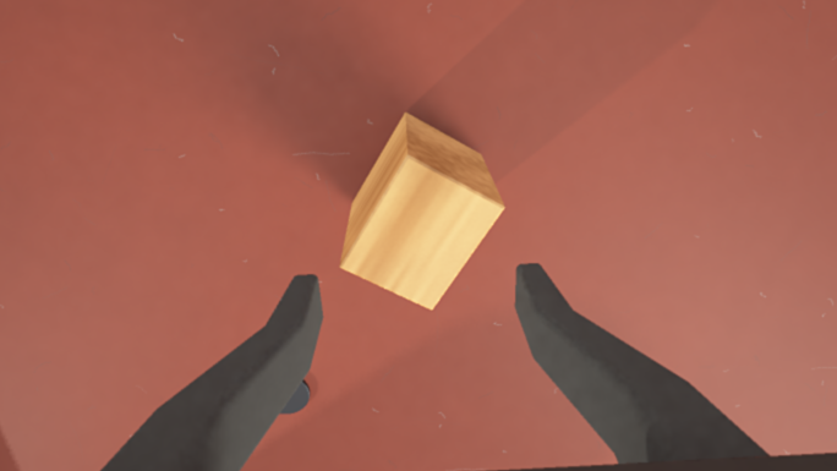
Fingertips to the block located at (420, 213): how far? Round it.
approximately 2 centimeters

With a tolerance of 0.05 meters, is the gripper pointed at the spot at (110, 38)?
no

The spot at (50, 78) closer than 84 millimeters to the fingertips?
no

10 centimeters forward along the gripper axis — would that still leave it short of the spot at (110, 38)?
no

